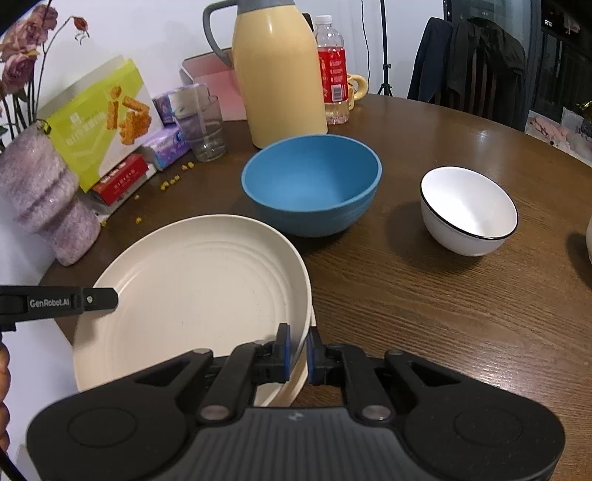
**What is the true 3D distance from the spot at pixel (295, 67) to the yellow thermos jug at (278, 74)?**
Around 0.028 m.

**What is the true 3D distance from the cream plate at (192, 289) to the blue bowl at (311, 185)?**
Around 0.209 m.

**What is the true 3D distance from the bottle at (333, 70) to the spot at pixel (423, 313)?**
Around 0.413 m.

